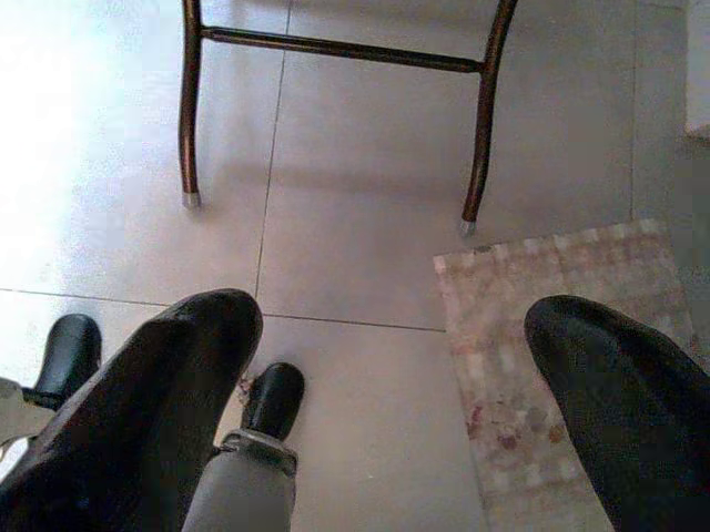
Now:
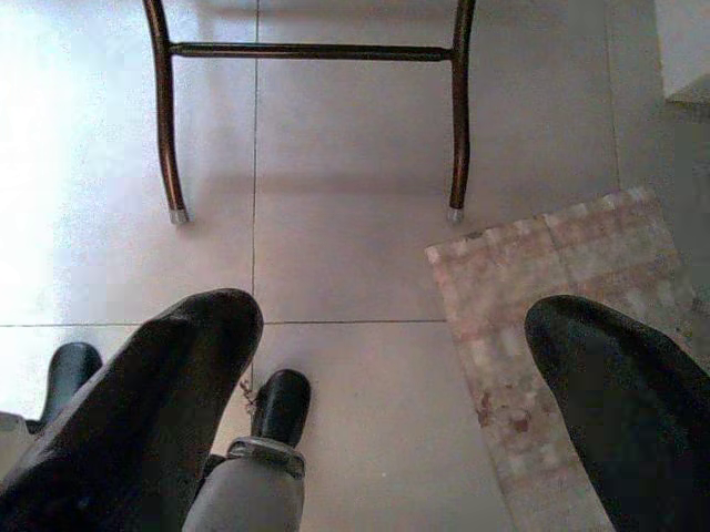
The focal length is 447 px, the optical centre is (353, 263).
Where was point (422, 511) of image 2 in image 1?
[402, 517]
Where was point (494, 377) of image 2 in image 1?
[487, 392]
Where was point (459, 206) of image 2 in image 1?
[472, 219]
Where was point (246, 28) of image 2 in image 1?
[278, 17]
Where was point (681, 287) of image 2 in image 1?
[682, 323]
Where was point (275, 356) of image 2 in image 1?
[273, 349]
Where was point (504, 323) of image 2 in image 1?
[502, 339]
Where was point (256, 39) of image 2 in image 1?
[287, 30]
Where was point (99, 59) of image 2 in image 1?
[127, 33]
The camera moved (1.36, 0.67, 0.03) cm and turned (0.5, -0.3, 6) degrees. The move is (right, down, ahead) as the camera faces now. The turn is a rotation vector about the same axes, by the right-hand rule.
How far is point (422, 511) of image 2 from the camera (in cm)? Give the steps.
Match in image 1: (402, 517)
Lens distortion: small
Without the rotation = (402, 517) rotated by (-0.5, 0.3, -6) degrees = (431, 516)
Shift in x = 431 − 422 = 9 px, too small to triangulate
Depth ≈ 62.3 cm
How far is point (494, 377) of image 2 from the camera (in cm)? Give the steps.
Match in image 1: (487, 392)
Lens distortion: small
Without the rotation = (487, 392) rotated by (-0.5, 0.3, -6) degrees = (503, 382)
Shift in x = 503 − 494 = 9 px, too small to triangulate
Depth ≈ 64.6 cm
